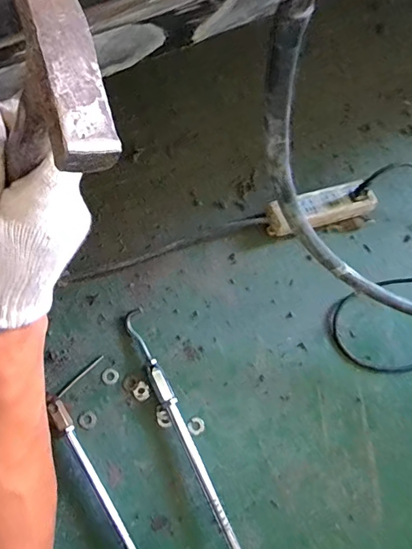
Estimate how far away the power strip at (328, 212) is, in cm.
74.1
